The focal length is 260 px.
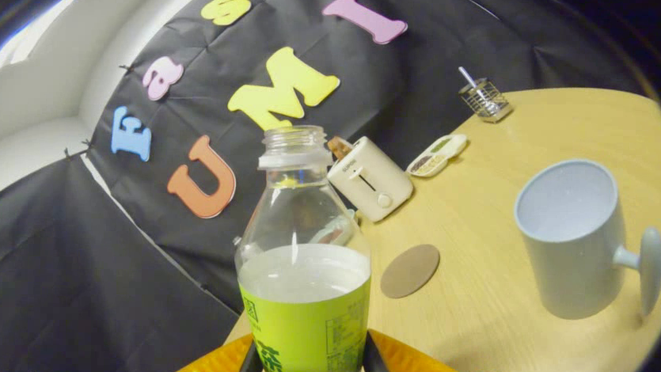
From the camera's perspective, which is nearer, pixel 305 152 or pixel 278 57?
pixel 305 152

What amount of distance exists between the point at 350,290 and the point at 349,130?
756mm

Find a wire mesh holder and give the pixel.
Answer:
[484, 98]

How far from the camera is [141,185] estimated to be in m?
0.960

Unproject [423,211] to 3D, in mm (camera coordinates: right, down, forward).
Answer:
(180, 51, 471)

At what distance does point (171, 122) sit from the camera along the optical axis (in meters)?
0.908

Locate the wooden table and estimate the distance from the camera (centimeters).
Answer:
[488,335], 14.7 centimeters

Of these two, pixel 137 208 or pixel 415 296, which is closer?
pixel 415 296

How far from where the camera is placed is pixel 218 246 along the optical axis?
949 mm

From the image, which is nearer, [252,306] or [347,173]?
[252,306]

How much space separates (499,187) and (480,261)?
0.523ft

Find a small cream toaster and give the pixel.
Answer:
[370, 177]

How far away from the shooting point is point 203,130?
90.4cm

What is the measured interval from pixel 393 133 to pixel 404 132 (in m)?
0.038

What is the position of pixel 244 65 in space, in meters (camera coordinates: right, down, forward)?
(-0.307, -0.545, 0.826)

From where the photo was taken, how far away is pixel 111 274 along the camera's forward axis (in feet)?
2.279

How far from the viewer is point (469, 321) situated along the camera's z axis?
178 mm

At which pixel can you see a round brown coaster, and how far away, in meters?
(409,271), 0.332 meters

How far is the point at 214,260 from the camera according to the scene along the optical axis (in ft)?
3.138

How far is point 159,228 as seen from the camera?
0.951 m

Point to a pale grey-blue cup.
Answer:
[571, 244]
